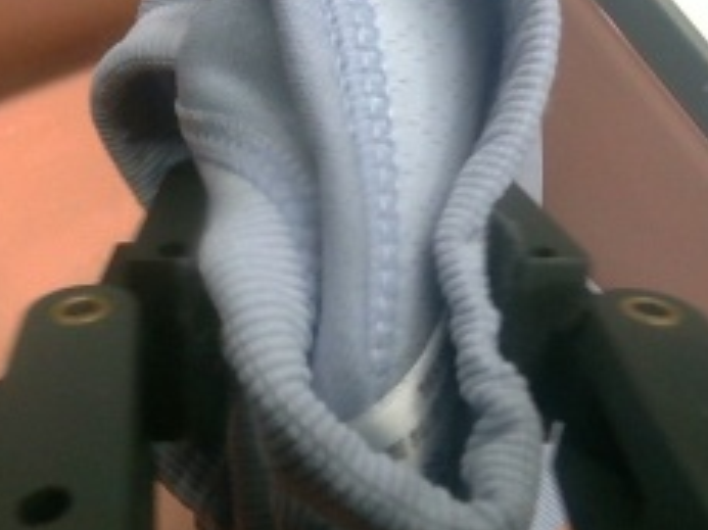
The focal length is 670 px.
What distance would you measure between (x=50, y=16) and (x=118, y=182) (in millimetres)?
53

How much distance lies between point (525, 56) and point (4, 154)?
0.159 m

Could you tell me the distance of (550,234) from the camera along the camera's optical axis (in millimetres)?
90

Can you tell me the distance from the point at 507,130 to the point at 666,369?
0.039 m

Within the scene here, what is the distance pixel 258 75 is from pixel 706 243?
0.132 meters

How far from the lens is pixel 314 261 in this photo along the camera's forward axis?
0.089 metres

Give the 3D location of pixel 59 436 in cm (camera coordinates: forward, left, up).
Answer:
(5.6, 2.6, -1.5)

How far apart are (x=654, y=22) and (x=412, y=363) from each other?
116 millimetres

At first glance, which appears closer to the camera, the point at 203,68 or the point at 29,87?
the point at 203,68

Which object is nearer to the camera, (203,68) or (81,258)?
(203,68)

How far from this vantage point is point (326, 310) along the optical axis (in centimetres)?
8.6

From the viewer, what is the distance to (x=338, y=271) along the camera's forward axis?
8.7 cm

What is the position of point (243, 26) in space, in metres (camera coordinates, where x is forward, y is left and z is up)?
(0.091, 0.015, 0.033)

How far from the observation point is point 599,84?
17.7cm

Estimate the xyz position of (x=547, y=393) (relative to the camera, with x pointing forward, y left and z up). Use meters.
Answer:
(0.090, -0.025, -0.017)

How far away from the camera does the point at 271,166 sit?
0.298ft

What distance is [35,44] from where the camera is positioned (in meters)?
0.193

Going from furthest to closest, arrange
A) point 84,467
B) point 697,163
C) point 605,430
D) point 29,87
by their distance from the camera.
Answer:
1. point 29,87
2. point 697,163
3. point 605,430
4. point 84,467

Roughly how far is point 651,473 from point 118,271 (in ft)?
0.206

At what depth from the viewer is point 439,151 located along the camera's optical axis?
95 mm

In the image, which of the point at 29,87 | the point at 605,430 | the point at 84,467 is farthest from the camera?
the point at 29,87

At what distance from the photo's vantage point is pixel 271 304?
82 mm

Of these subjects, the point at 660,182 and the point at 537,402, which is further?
the point at 660,182
